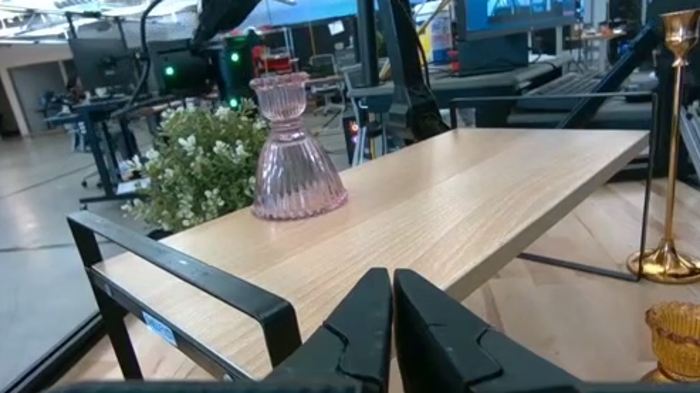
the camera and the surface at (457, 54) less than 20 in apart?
No

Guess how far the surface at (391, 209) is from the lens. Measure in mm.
304 mm

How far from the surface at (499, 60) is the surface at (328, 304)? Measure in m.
1.069 m

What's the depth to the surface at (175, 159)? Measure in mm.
448 mm

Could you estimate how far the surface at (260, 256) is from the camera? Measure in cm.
26.4 cm

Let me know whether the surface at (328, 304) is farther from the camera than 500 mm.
No

